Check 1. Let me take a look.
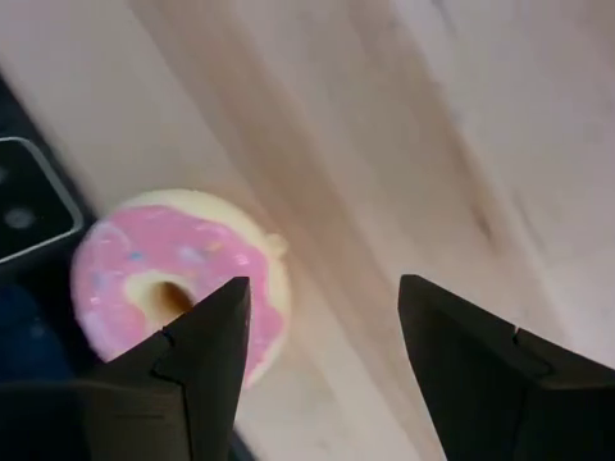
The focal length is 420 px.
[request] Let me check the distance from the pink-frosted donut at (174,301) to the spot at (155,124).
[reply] It's about 6.9 cm.
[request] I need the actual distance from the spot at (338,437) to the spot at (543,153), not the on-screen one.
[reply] It's about 13.5 cm.
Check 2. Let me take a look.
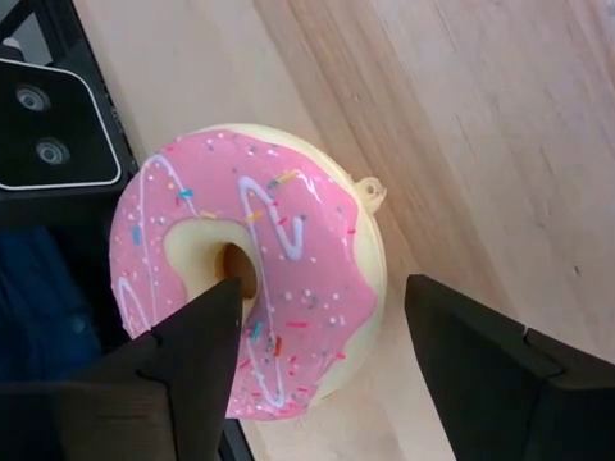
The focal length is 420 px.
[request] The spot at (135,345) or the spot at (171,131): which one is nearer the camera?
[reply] The spot at (135,345) is in front.
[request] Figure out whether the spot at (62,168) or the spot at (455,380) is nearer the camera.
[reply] Pretty sure it's the spot at (455,380).
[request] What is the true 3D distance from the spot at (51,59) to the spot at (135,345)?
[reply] Roughly 14.1 cm.
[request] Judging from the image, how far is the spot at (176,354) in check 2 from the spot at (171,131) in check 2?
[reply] My estimate is 9.7 cm.
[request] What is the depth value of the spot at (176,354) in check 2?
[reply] I'd estimate 6.6 cm.
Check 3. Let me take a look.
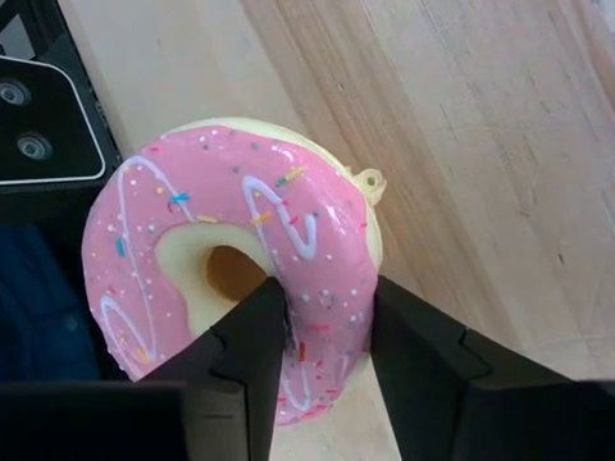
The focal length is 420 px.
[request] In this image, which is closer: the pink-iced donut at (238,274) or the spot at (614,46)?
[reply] Looks like the spot at (614,46).
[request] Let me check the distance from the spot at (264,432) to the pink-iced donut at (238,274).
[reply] Close to 5.0 cm.
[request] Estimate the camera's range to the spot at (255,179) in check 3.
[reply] Somewhere near 9.5 cm.
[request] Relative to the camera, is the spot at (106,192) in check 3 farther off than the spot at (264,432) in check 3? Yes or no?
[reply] Yes.
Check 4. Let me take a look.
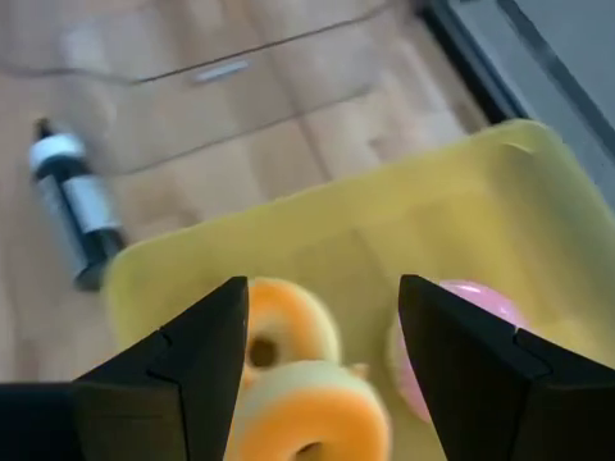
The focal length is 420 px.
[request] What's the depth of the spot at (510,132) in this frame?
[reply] Around 25.2 cm.
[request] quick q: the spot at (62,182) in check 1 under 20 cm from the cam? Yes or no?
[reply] Yes.
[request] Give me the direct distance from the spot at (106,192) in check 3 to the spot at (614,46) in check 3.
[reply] My estimate is 12.2 cm.
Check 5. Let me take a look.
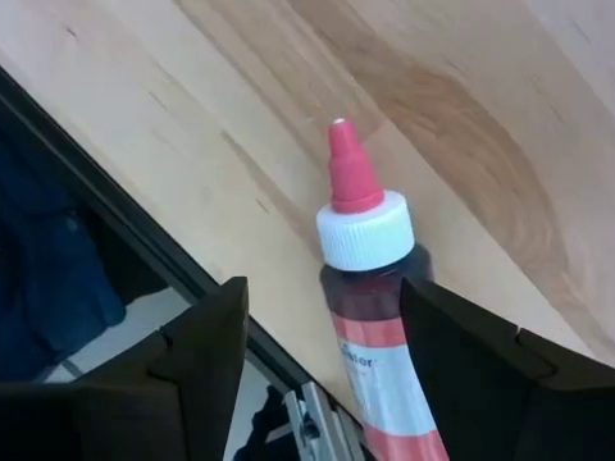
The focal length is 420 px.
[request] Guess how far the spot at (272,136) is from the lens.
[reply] About 14.2 cm from the camera.
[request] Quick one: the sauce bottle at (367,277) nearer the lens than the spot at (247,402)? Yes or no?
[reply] Yes.
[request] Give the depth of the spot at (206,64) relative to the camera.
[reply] I'd say 13.7 cm.
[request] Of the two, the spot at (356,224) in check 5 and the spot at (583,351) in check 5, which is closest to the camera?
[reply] Looks like the spot at (356,224) in check 5.
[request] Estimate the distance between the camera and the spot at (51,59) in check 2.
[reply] It's 15.7 cm away.
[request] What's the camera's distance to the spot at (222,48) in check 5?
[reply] Depth: 13.3 cm.
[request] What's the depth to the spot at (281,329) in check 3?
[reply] 9.1 cm from the camera.
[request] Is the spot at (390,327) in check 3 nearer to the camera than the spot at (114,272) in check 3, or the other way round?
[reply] The spot at (390,327) in check 3 is nearer.
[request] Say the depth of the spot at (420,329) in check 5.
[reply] Close to 9.4 cm.
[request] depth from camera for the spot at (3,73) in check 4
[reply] Somewhere near 29.6 cm.
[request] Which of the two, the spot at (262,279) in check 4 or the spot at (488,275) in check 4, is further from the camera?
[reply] The spot at (488,275) in check 4 is more distant.
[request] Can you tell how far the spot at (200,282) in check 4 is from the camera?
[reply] Somewhere near 25.0 cm.
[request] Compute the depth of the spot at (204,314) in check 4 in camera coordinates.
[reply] 8.1 cm or so.
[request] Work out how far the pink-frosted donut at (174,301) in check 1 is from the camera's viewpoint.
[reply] About 12.8 cm.
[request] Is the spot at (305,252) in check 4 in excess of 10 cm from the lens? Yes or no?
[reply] Yes.
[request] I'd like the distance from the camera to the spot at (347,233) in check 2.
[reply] The camera is 9.3 cm from the spot at (347,233) in check 2.
